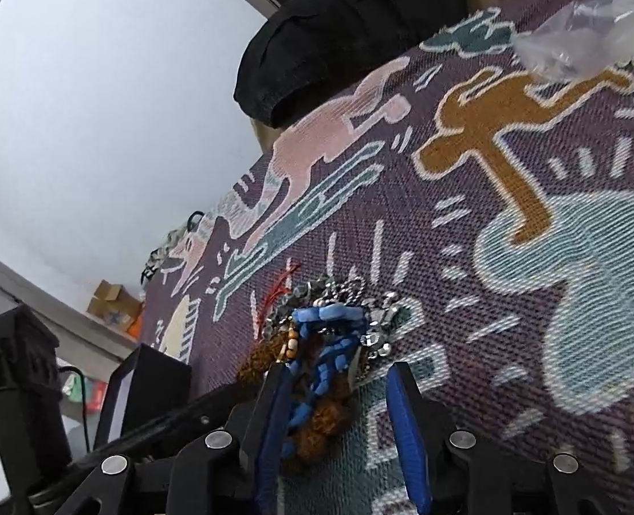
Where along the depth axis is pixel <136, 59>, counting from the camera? 53.2 inches
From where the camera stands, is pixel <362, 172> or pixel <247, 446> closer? Pixel <247, 446>
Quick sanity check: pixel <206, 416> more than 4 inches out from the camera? Yes
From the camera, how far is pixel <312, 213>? 12.6 inches
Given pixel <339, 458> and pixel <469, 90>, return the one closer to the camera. Pixel <339, 458>
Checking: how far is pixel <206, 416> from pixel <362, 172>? 8.9 inches
